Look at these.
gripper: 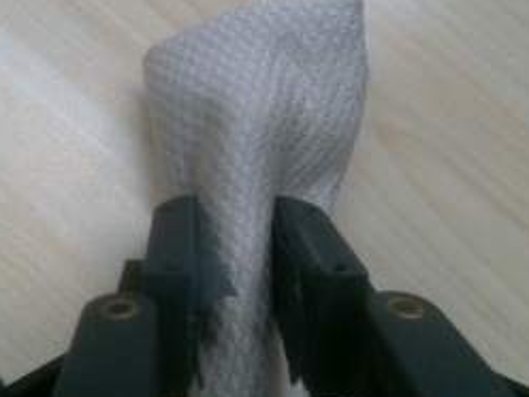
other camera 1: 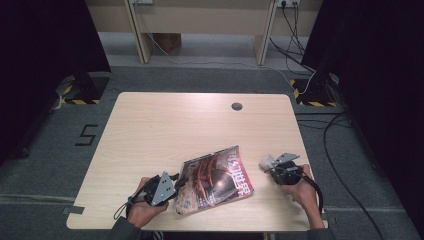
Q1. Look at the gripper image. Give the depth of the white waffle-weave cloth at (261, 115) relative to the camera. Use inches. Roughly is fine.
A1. 4 inches

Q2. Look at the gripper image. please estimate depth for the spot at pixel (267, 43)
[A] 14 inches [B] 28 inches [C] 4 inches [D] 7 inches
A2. C

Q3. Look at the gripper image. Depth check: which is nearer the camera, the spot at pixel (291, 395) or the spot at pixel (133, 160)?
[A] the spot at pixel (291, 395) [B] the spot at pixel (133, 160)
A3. A

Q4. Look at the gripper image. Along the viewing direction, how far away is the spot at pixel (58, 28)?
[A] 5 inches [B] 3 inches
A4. A

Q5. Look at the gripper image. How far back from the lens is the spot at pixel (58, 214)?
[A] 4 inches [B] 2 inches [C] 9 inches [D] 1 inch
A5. A

